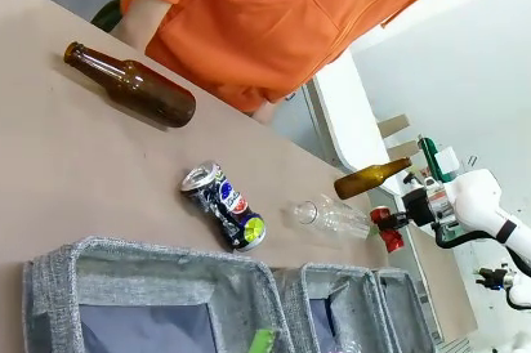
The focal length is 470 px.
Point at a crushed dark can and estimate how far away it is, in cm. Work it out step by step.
Pixel: (206, 186)
Edges: (191, 170), (258, 244)
Apparent size = √((258 - 191)² + (244 - 170)²) = 100 px
Actual size ≈ 13.2 cm
Depth = focal length × actual size / apparent size = 470 × 13.2 / 100 = 62.0 cm
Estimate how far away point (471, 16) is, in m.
2.863
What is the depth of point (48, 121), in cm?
41.0
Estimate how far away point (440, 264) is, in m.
2.485
